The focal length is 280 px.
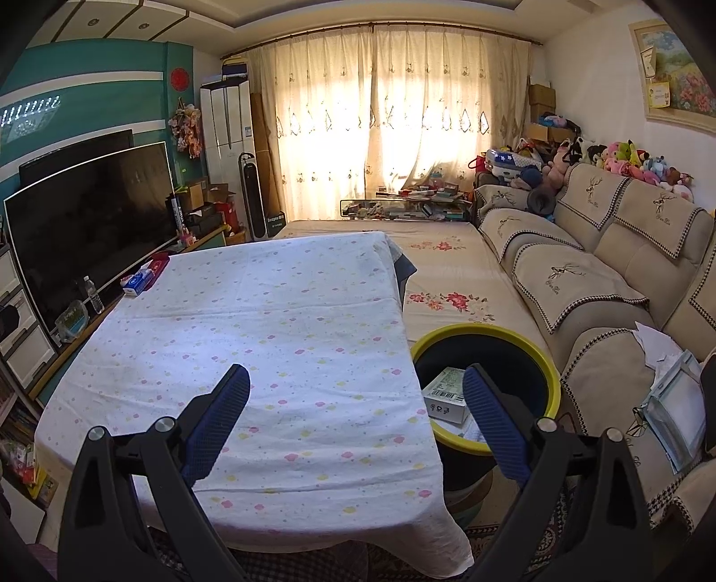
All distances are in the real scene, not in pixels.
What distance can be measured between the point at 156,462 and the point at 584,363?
3.256 feet

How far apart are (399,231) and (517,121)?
1.826 m

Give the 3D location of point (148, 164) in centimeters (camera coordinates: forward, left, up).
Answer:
(151.2, 160.0, 99.2)

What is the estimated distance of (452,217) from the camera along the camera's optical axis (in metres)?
2.442

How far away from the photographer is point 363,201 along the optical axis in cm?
275.5

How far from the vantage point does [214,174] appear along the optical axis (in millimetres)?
2318

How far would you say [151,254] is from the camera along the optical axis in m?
1.674

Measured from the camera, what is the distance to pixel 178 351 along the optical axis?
0.338 meters

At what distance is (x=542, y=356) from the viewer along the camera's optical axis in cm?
34.4

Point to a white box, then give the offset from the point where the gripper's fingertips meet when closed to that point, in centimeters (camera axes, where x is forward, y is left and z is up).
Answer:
(445, 394), offset (23.0, -12.8, -10.8)

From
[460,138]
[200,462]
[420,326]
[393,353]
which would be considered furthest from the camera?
[460,138]

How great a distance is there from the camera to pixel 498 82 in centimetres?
190.5

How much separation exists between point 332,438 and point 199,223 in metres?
2.247

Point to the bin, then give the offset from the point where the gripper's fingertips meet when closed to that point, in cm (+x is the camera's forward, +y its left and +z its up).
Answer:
[530,354], offset (23.5, -27.6, -6.0)

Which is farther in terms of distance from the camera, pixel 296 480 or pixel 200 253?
pixel 200 253

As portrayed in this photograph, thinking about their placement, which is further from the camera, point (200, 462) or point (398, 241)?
point (398, 241)

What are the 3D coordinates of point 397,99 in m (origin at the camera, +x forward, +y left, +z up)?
(2.272, -0.425, 1.967)

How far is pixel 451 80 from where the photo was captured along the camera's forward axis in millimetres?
2040

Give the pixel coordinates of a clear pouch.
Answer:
(676, 412)

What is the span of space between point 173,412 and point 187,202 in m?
2.211
